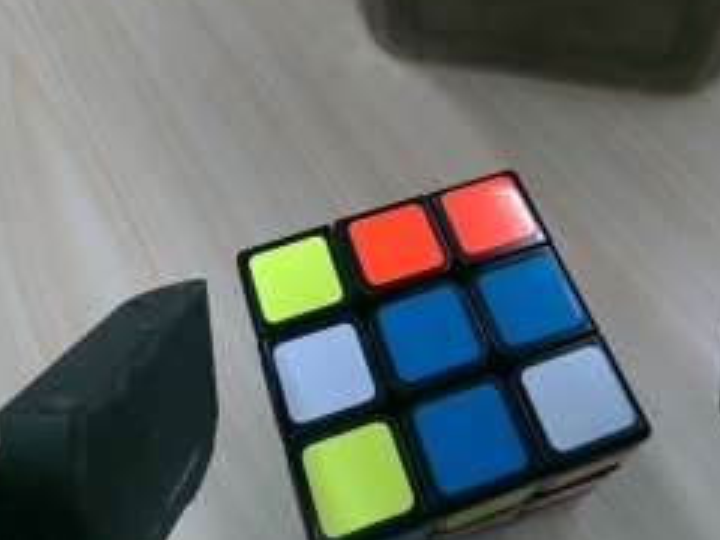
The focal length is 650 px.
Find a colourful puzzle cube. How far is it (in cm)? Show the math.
Position in the image: (457, 412)
Edges: (277, 417), (590, 321)
Span in pixels = sqrt((590 - 277)**2 + (417 - 321)**2) = 327 px
Real span ~ 5.4 cm
Distance = focal length * real span / span in pixels = 650 * 5.4 / 327 = 10.7 cm
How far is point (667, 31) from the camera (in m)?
0.185
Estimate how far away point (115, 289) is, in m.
0.183
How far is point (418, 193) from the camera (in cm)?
19.4
